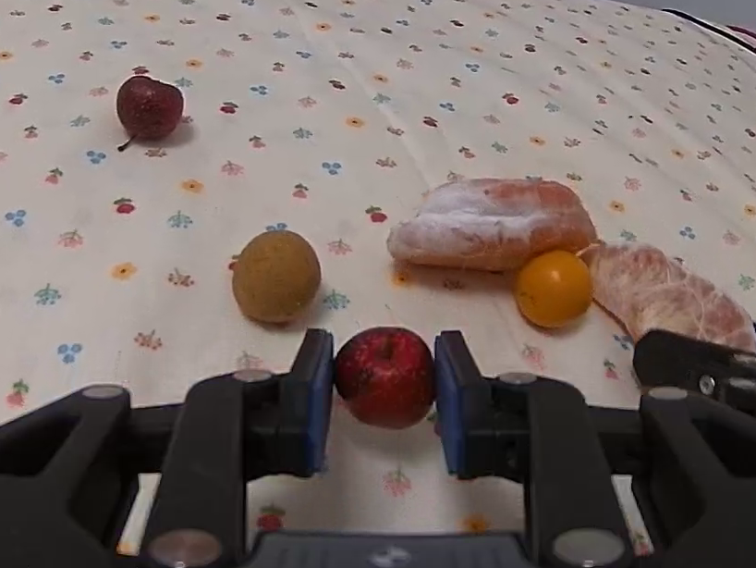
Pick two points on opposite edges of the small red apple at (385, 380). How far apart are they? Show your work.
Physical span ≈ 2.2 cm
Edge pixels: (385, 327), (385, 428)
Span in pixels = 428 − 327 = 101 px
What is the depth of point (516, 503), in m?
0.168
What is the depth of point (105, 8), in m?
0.325
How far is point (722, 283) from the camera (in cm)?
26.4
